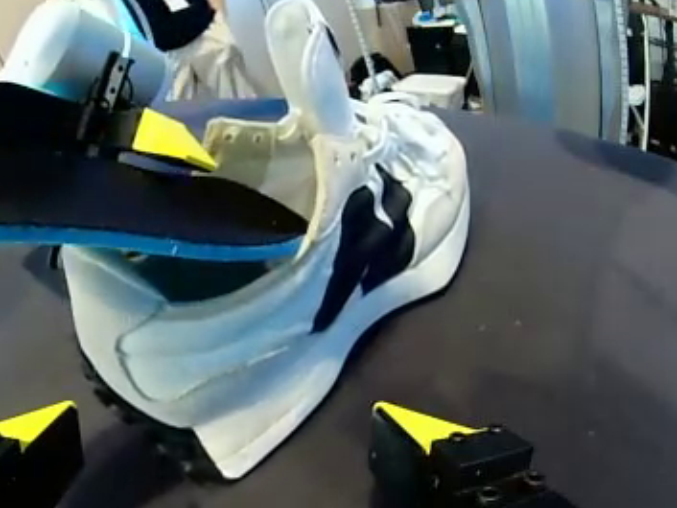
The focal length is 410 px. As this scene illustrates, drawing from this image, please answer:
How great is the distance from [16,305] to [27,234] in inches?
13.96

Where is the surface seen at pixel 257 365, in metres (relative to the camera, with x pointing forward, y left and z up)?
(0.161, 0.032, -0.046)

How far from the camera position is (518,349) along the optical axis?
19.6cm

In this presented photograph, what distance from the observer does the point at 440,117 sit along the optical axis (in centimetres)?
45.1

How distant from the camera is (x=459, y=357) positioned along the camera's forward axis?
0.662 ft

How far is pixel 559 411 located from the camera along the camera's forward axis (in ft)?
0.536

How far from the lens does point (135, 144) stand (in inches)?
6.78

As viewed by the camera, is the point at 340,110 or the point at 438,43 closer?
the point at 340,110

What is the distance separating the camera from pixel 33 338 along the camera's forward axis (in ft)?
0.880

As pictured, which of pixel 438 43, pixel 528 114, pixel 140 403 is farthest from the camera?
pixel 438 43

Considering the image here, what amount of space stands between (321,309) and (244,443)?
0.228ft

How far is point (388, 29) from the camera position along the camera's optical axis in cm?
269.6

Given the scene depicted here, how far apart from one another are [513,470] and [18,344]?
1.213 ft

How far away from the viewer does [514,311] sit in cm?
21.7

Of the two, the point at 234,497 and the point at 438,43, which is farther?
the point at 438,43

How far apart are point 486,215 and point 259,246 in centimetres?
21.4

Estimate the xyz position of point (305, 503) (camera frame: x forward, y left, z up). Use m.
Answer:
(0.152, 0.008, -0.107)

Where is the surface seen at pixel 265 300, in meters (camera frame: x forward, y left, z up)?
(0.149, 0.027, -0.017)

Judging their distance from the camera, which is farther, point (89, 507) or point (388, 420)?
point (89, 507)

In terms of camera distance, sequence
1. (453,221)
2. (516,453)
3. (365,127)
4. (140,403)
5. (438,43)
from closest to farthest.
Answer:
(516,453) < (140,403) < (365,127) < (453,221) < (438,43)

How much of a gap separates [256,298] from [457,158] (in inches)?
6.69

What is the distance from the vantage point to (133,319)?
125 millimetres

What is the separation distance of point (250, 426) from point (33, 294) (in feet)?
1.039
